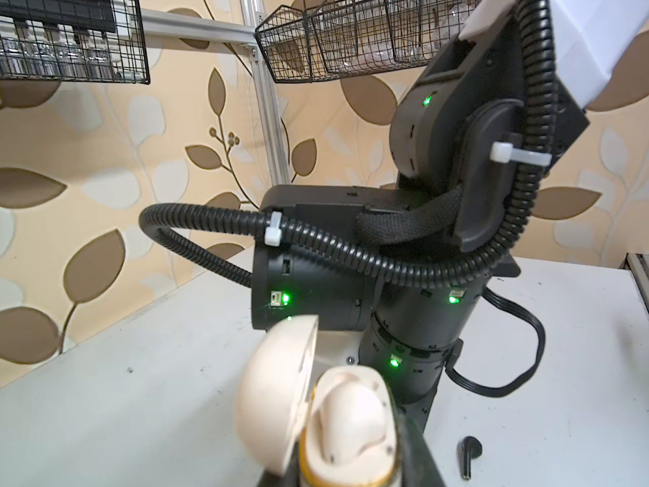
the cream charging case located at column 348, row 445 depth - 6.8 centimetres.
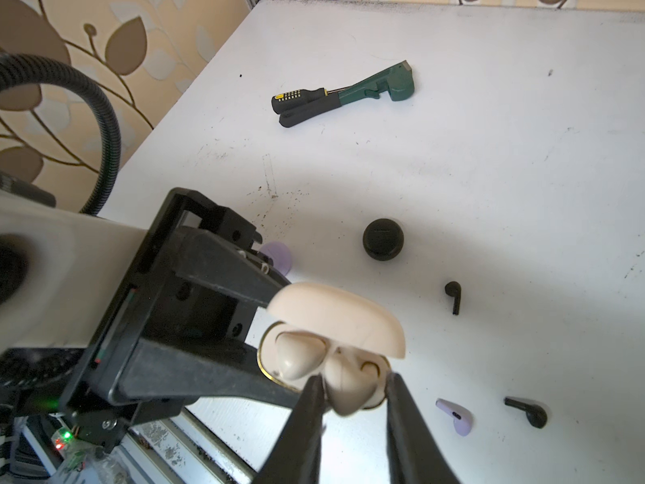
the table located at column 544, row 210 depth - 28.1 centimetres.
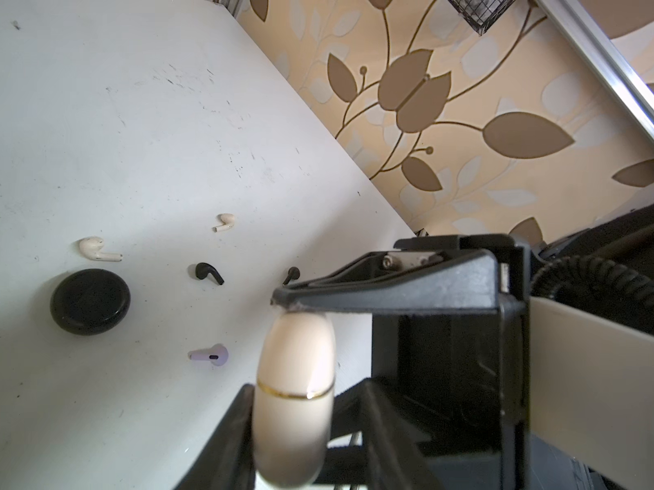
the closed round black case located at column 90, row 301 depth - 19.8 centimetres.
